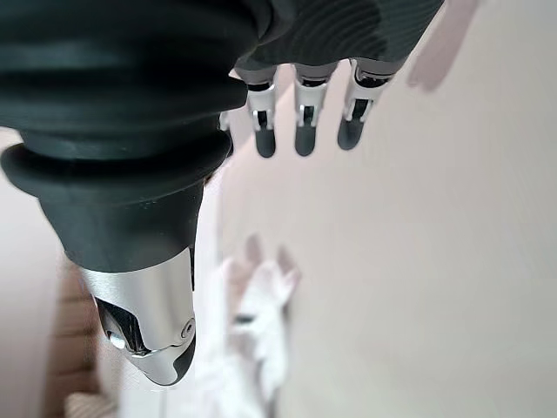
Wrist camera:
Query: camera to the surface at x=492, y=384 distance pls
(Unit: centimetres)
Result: 14.4 centimetres
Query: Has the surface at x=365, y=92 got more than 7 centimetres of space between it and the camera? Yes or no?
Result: Yes
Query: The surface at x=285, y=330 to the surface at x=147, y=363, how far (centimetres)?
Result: 20.3 centimetres
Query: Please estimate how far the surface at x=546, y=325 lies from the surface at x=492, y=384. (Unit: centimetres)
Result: 4.2 centimetres
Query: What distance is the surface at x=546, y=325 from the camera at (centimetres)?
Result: 13.3 centimetres
